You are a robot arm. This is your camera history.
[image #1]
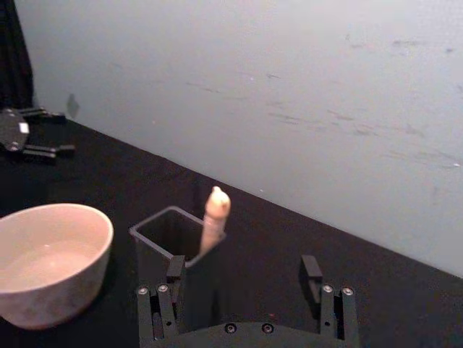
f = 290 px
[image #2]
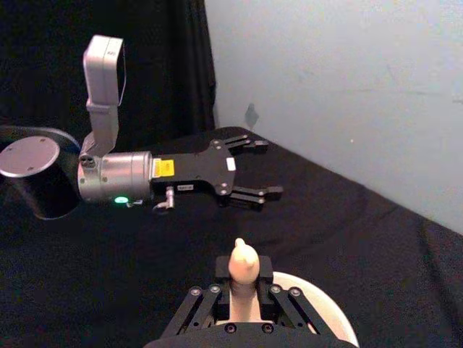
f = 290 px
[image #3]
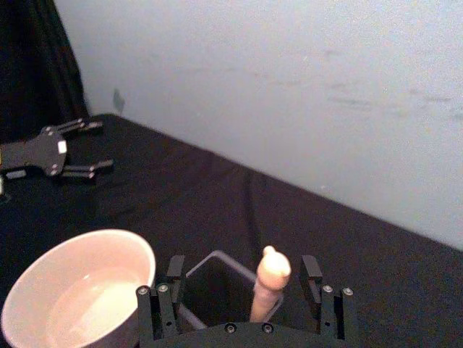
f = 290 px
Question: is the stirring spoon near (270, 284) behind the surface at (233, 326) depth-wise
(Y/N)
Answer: Y

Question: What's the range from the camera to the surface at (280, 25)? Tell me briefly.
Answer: Maybe 40 centimetres.

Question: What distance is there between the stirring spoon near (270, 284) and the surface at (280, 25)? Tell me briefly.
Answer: Straight line: 36 centimetres.

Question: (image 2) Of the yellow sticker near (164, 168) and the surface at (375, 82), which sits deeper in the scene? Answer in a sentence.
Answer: I'd go with the surface at (375, 82).

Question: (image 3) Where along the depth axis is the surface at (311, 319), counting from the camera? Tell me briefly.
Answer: Maybe 30 centimetres.

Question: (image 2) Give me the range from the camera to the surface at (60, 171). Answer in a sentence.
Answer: The depth is 29 centimetres.

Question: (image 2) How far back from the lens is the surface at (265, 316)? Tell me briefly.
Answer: About 13 centimetres from the camera.

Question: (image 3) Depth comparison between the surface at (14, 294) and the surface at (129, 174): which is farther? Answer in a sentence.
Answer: The surface at (129, 174) is deeper.

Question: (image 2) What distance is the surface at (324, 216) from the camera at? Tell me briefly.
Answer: 45 centimetres, roughly.

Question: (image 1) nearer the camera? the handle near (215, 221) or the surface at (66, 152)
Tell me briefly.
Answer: Should be the handle near (215, 221).

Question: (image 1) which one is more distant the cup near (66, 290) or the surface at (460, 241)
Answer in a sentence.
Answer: I'd go with the surface at (460, 241).

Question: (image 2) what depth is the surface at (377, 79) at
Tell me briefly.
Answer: Estimated at 44 centimetres.

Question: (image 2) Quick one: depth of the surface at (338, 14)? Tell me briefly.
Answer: Roughly 47 centimetres.

